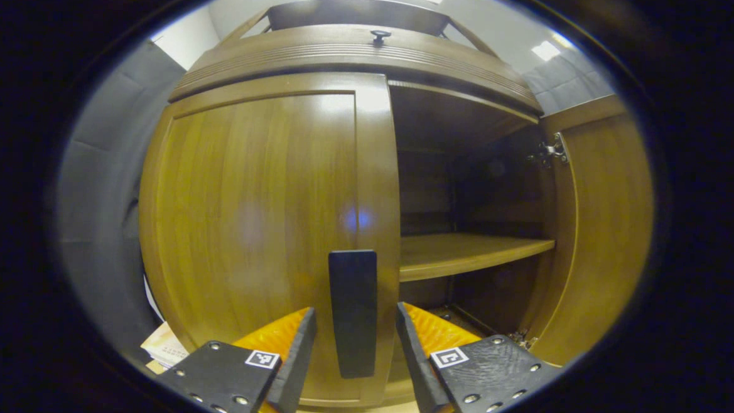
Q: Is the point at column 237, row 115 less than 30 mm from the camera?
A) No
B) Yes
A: A) No
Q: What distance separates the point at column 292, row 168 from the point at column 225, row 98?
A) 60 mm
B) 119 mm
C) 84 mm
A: A) 60 mm
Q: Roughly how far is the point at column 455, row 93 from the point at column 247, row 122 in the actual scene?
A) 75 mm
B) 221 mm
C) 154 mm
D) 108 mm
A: D) 108 mm
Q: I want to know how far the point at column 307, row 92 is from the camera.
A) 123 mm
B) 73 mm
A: B) 73 mm
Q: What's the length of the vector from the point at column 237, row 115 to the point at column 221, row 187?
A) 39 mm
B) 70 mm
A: A) 39 mm
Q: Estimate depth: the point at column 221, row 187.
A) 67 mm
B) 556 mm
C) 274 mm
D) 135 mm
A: A) 67 mm
